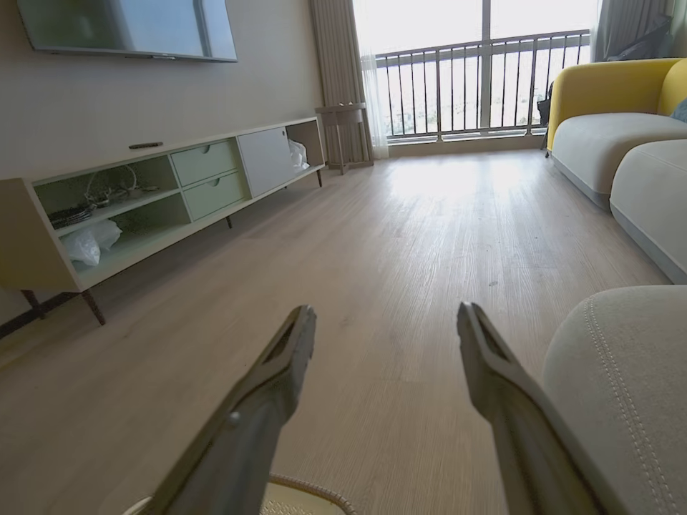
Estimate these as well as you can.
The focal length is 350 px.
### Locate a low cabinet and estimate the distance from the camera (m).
(140,193), 1.50m

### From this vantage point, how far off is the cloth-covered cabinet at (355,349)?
I don't see the cloth-covered cabinet anywhere in the frame.

